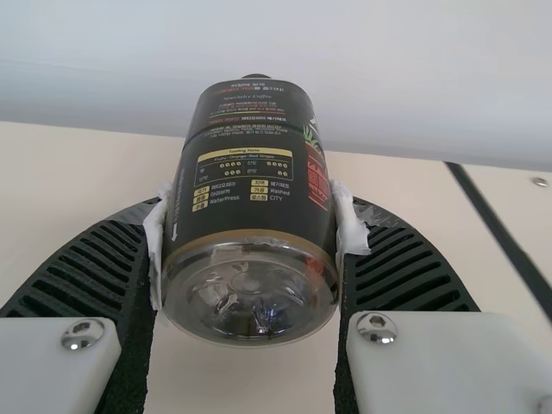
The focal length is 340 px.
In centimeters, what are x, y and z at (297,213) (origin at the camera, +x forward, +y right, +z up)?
(9.6, 0.6, -0.2)

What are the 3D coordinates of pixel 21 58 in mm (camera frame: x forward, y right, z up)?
(296, -225, 131)

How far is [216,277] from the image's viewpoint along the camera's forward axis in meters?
0.094

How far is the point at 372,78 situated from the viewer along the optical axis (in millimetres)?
324

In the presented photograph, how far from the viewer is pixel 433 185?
29.6 cm

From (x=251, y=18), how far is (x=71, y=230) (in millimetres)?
219

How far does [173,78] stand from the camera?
31.4cm

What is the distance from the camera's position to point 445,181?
303mm

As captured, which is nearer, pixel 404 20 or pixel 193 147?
pixel 193 147

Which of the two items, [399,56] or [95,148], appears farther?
[399,56]

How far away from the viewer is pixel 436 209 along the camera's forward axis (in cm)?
27.4

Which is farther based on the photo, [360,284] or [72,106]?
[72,106]

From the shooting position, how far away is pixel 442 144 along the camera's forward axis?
1.239ft

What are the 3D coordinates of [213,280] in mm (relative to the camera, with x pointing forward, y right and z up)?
(95, -18, -21)

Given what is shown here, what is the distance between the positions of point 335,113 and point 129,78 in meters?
0.201

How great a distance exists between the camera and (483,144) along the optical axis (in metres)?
0.383

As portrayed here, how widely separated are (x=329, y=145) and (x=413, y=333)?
320mm

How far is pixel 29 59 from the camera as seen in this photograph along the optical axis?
11.69 inches

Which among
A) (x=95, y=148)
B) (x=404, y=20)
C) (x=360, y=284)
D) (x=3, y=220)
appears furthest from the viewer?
(x=404, y=20)

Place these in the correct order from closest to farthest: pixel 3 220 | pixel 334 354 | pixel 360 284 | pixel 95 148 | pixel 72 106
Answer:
pixel 360 284 → pixel 334 354 → pixel 3 220 → pixel 95 148 → pixel 72 106

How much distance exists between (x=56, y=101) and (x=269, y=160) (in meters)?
0.313

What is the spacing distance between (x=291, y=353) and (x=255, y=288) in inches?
3.81

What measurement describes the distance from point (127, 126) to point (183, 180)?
0.888ft
